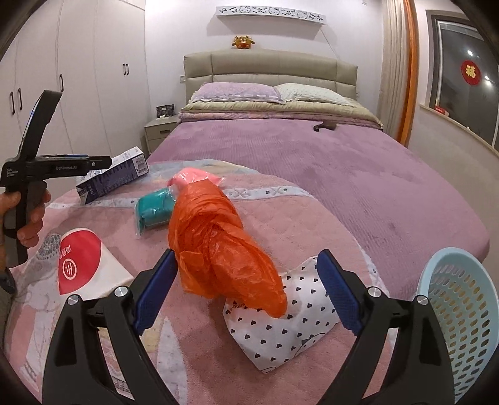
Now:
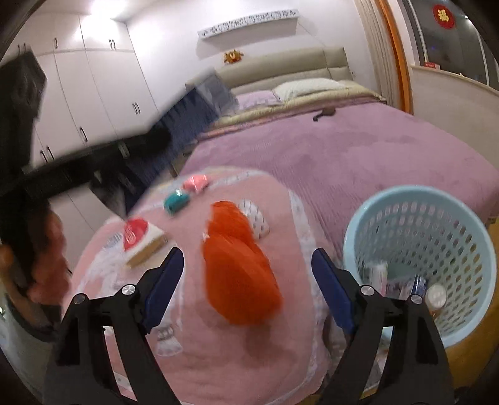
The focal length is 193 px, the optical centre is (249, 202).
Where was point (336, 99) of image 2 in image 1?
[339, 114]
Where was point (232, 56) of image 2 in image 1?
[243, 41]
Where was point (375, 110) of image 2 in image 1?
[376, 137]
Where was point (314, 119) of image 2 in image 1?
[315, 129]
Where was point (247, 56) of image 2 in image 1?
[258, 46]
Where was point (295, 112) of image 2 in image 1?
[294, 116]
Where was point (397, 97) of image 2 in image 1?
[396, 129]
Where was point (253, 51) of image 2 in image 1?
[265, 43]
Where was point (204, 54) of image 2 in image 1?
[214, 31]
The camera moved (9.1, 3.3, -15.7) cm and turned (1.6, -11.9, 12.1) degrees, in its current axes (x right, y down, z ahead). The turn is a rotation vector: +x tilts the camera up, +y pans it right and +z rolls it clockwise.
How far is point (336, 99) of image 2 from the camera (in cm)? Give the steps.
In image 1: (339, 114)
Lens distortion: too large to triangulate
Estimated depth ≈ 134.2 cm
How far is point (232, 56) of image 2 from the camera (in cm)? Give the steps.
In image 1: (243, 41)
Lens distortion: too large to triangulate
Estimated depth ≈ 167.7 cm
